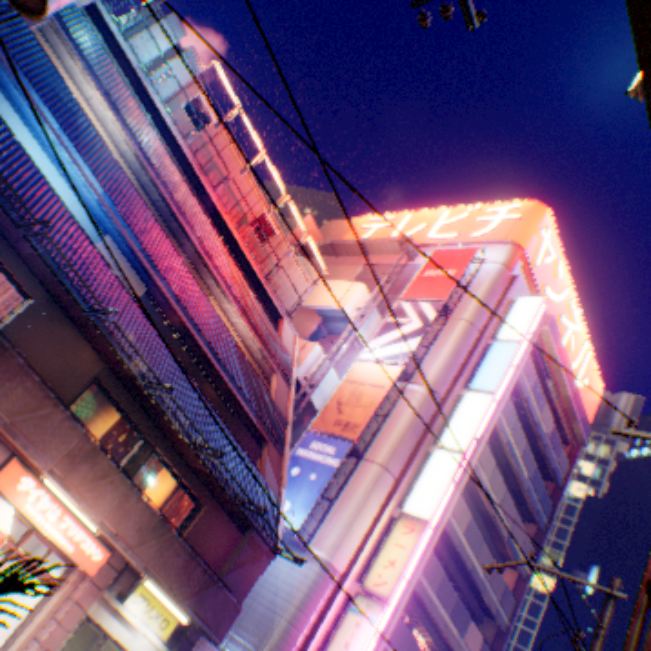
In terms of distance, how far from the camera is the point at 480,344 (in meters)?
29.6

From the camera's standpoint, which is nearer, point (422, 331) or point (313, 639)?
point (313, 639)

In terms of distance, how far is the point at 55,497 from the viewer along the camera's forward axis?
46.4 ft

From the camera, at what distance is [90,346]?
48.8 feet

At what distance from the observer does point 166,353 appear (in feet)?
53.4

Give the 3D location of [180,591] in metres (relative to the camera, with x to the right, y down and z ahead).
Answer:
(-4.06, 7.32, 16.09)

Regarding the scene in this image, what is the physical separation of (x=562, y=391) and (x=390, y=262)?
12.8 metres

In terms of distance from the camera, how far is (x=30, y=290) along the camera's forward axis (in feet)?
44.5

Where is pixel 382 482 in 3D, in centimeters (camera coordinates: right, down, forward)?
(216, 637, 2474)

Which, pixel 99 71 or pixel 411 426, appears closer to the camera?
pixel 99 71

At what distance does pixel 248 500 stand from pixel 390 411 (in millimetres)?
10994

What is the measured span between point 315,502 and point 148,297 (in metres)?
10.9

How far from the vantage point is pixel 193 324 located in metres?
18.5

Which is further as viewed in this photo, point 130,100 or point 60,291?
point 130,100

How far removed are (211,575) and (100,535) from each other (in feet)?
11.6

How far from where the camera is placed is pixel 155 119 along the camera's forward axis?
871 inches

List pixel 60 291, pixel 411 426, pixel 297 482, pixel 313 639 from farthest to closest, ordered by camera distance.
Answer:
pixel 411 426
pixel 297 482
pixel 313 639
pixel 60 291

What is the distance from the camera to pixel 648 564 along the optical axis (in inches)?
392

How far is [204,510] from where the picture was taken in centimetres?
1822

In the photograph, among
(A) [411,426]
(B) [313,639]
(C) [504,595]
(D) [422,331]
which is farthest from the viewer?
(C) [504,595]

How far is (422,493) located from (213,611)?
35.9ft

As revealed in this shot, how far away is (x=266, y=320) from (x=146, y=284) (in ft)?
24.5

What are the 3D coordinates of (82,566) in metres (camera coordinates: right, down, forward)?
(-6.38, 6.28, 14.83)
